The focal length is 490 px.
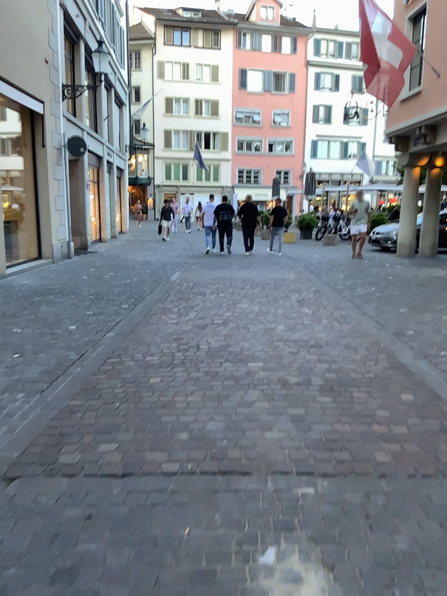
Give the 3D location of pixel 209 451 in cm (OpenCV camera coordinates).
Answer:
(-7, 84, 260)

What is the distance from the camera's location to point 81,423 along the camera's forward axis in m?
2.98

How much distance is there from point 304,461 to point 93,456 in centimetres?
110

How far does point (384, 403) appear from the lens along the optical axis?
3285 mm

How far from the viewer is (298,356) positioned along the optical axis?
4.30 m

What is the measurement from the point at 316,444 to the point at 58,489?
133 cm

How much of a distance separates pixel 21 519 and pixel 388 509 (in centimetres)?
154

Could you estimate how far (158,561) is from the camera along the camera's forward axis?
1766 mm

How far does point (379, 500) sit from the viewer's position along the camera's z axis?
2.16m

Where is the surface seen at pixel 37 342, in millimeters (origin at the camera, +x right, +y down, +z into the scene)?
(-1770, 485, 4707)

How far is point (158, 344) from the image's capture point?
470cm

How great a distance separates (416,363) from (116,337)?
9.33ft

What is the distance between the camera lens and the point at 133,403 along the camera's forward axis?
330cm

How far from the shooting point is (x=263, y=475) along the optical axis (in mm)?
2369

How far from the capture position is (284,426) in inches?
114

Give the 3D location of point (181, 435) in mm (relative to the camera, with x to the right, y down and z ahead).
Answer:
(-232, 816, 2795)

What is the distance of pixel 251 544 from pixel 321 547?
0.26 m
